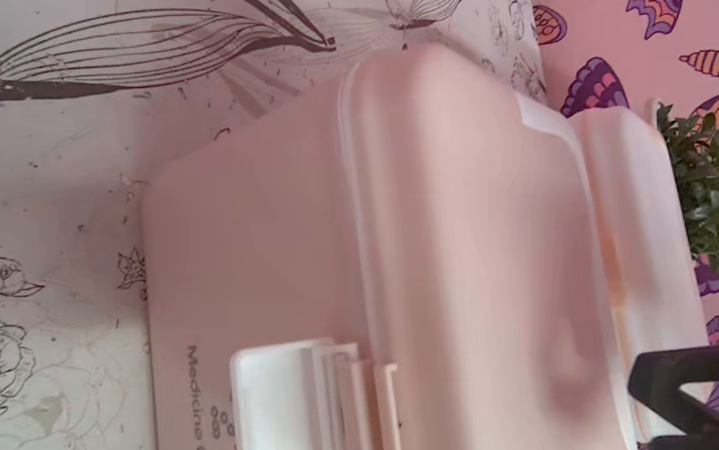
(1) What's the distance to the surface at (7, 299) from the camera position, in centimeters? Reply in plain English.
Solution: Seen from the camera, the surface at (7, 299) lies at a depth of 20.6 cm.
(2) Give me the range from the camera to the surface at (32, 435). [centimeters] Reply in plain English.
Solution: From where the picture was taken, the surface at (32, 435) is about 20.4 cm away.
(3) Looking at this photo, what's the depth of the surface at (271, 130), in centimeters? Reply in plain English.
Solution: The z-distance from the camera to the surface at (271, 130) is 19.1 cm.
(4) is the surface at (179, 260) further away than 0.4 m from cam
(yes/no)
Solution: no
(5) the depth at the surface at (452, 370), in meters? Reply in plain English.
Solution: The estimated depth of the surface at (452, 370) from the camera is 0.154 m.
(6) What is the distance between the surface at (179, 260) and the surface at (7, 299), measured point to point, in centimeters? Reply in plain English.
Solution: A string stretched from the surface at (179, 260) to the surface at (7, 299) would measure 6.1 cm.
